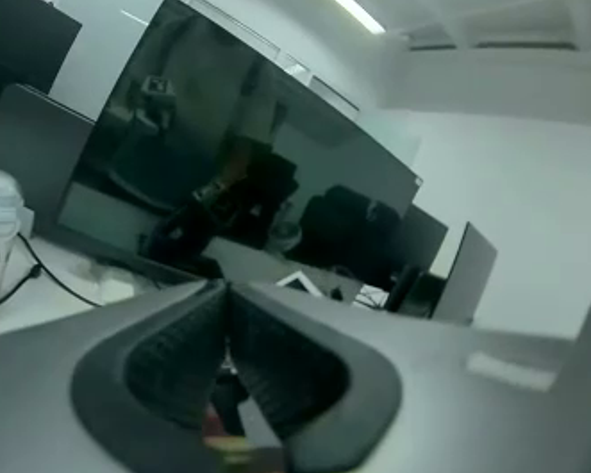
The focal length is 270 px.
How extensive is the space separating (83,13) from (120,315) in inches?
123.08

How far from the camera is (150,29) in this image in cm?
22.4

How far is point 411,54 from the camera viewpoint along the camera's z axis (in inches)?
138.67

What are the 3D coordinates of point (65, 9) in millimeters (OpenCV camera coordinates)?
(-2132, -2055, 1298)

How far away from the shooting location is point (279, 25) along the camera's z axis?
2.536m

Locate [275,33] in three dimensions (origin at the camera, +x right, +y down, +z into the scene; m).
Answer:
(-0.115, -2.341, 2.555)

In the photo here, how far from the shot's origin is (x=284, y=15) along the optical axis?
98.77 inches

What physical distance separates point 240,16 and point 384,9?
1.950 m

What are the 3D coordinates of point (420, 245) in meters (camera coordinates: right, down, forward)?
(0.601, 0.062, 1.344)

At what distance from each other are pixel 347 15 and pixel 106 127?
4035 mm

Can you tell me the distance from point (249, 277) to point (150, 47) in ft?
1.298

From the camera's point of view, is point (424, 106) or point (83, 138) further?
point (424, 106)

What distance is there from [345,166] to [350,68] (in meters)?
3.605

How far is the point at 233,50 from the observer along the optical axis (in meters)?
0.289

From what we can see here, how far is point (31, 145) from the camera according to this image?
0.289m

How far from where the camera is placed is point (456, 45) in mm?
3040

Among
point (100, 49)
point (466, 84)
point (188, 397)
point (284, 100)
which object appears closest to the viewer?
point (188, 397)

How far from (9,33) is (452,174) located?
357.8cm

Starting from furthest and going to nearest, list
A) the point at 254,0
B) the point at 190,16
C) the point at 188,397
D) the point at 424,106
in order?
1. the point at 424,106
2. the point at 254,0
3. the point at 190,16
4. the point at 188,397

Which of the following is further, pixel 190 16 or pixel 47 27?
pixel 47 27

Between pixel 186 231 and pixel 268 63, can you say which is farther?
pixel 186 231

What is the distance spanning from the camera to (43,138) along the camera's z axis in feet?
0.969

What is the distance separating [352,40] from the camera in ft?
10.282
